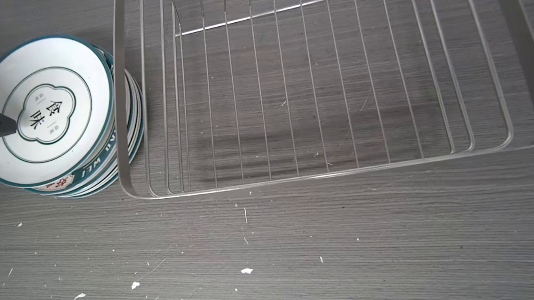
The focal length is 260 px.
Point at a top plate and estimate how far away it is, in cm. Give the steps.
Pixel: (49, 86)
Endpoints: (37, 185), (49, 36)
Apparent size = sqrt((49 - 37)**2 + (185 - 36)**2) = 149 px
True size ~ 16.1 cm
Distance = focal length * true size / apparent size = 260 * 16.1 / 149 = 28.1 cm
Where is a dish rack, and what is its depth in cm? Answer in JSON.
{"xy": [332, 56], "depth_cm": 31.9}
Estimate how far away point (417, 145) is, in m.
0.28
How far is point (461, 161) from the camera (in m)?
0.27
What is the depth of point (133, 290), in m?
0.31
